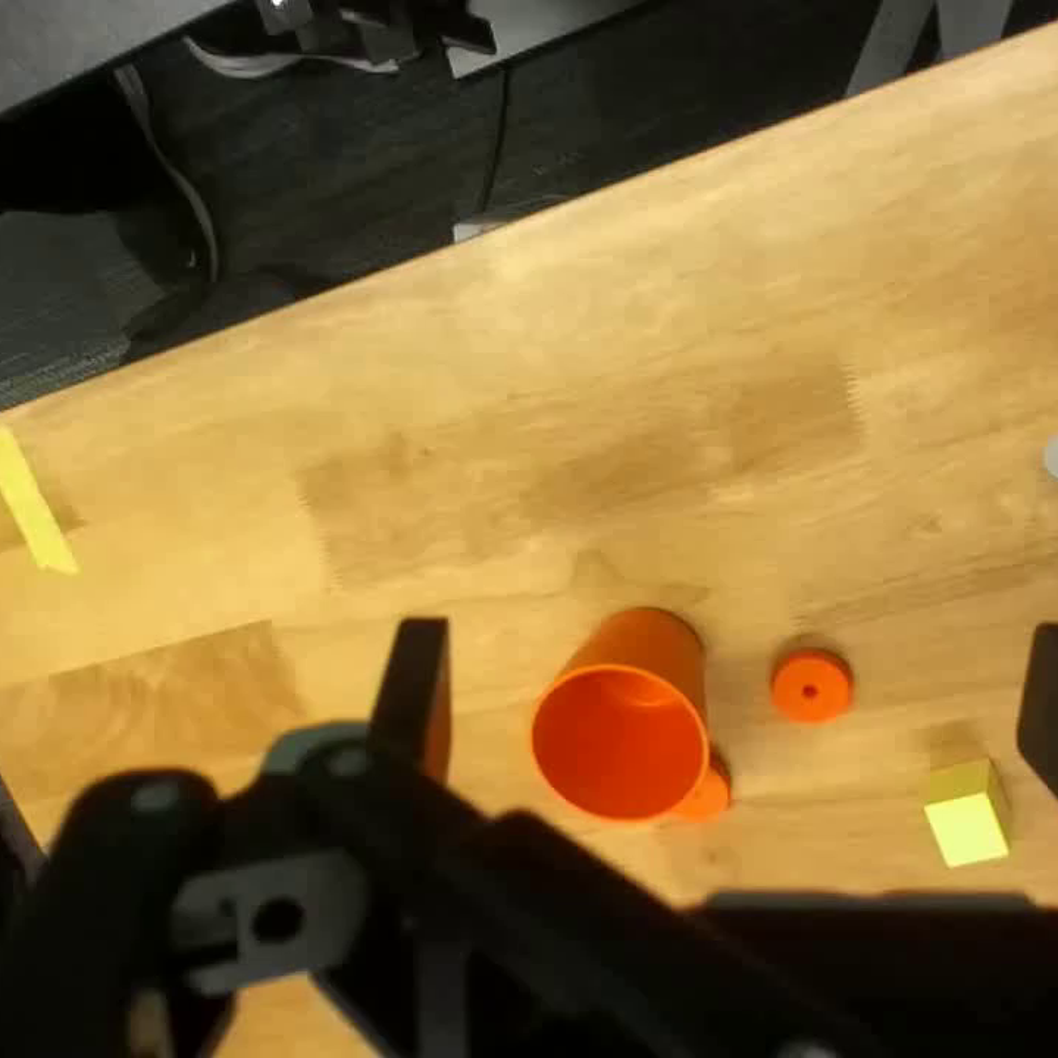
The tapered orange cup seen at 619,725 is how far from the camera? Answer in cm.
51.8 centimeters
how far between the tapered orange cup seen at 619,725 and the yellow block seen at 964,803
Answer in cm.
15.8 centimeters
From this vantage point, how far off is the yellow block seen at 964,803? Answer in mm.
483 millimeters
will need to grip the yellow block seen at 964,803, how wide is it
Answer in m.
0.036 meters
